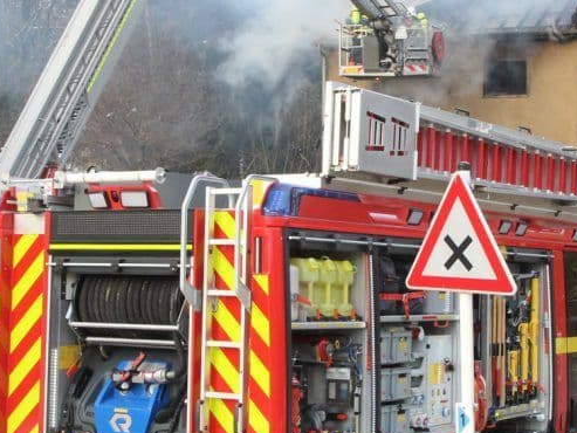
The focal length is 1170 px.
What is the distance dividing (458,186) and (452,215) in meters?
0.14

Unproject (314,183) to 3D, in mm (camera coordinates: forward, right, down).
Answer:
(5866, 131, -168)

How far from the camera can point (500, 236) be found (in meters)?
7.33

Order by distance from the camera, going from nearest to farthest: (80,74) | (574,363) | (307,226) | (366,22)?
(307,226)
(574,363)
(80,74)
(366,22)

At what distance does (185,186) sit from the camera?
606cm

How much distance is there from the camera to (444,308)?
683cm

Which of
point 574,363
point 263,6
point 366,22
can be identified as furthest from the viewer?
point 263,6

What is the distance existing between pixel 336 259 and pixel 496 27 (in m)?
16.6

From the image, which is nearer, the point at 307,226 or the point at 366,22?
the point at 307,226

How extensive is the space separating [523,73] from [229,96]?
5.73 m

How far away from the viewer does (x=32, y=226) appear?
644 cm

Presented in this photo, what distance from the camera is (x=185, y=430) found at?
6.01 meters

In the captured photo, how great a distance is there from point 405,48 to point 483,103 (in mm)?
7167

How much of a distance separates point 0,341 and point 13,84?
19.0m

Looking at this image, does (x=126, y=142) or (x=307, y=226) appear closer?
(x=307, y=226)

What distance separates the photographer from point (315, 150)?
22.6 m

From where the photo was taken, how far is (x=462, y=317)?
17.5 ft

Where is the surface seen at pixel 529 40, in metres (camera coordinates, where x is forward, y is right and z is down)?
(22.22, 4.63, -3.38)

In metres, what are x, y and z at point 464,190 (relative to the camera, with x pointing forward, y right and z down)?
(5.23, 0.79, -0.12)

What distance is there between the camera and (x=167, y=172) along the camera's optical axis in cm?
596

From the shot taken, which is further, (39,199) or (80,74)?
(80,74)

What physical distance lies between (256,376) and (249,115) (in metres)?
17.6

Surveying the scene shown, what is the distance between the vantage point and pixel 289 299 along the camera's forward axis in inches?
220
